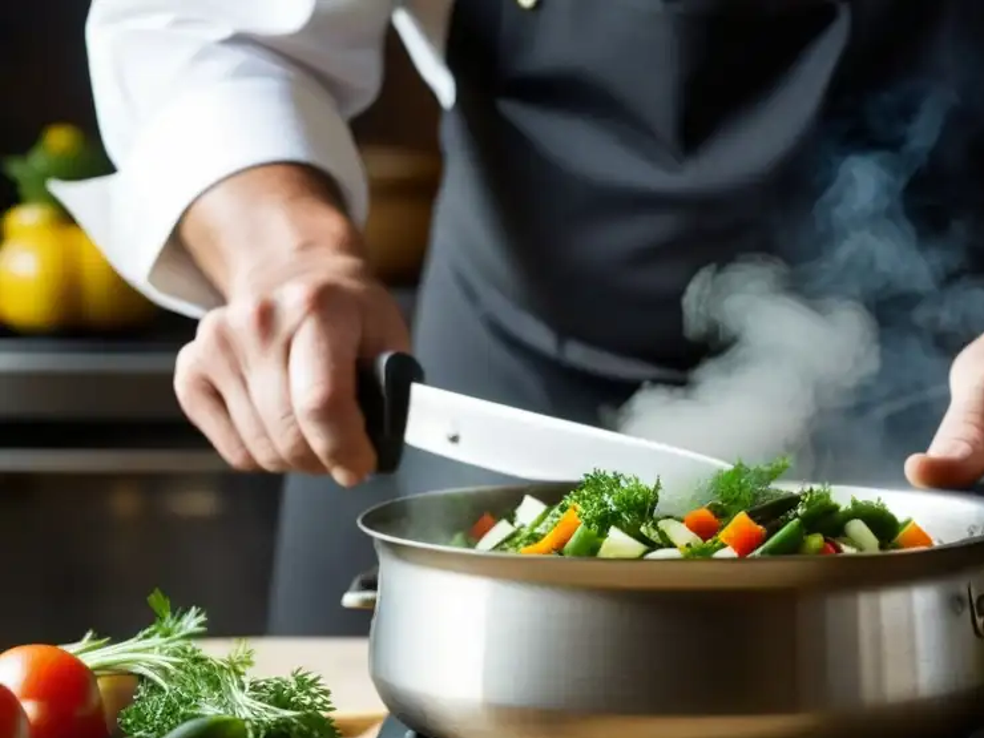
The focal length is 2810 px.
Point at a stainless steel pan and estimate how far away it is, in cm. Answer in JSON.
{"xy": [694, 637], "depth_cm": 112.0}
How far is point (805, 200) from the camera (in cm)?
162.1
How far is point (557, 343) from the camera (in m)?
1.677
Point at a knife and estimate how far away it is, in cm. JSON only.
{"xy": [505, 434], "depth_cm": 130.7}
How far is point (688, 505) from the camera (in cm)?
127.1
